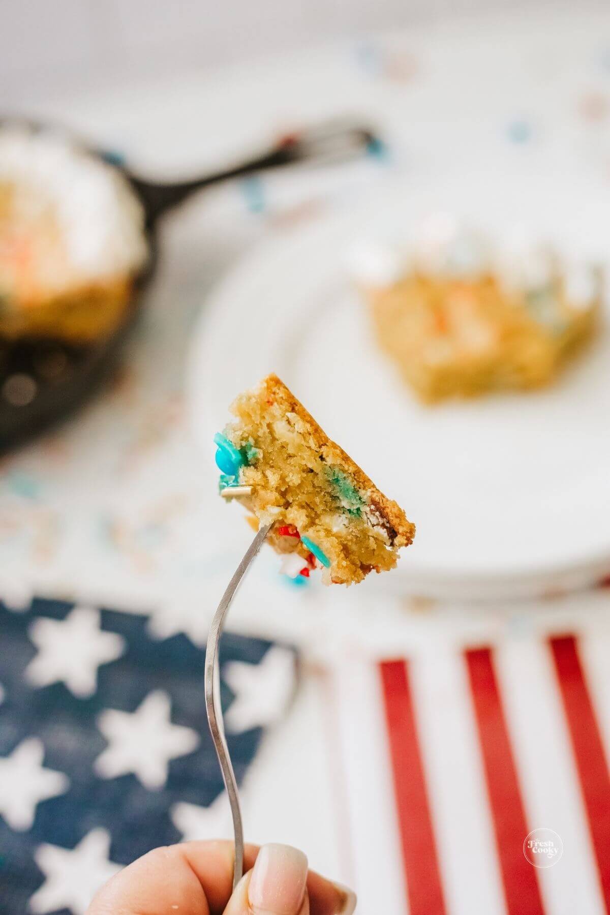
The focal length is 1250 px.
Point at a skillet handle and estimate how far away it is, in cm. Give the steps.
Pixel: (274, 158)
Edge pixels: (141, 199), (371, 132)
Apparent size = sqrt((371 - 141)^2 + (199 - 132)^2) = 240 px
Physical size ≈ 9.8 cm
Depth = focal length * physical size / apparent size = 1250 * 9.8 / 240 = 51.0 cm
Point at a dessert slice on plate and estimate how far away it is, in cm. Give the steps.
Pixel: (479, 314)
Edge pixels: (371, 310), (596, 315)
Apparent size = sqrt((596 - 371)^2 + (315 - 310)^2) = 225 px
Physical size ≈ 8.4 cm
Depth = focal length * physical size / apparent size = 1250 * 8.4 / 225 = 46.7 cm
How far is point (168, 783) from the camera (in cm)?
40.3
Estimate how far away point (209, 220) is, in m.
0.546
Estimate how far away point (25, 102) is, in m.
0.612
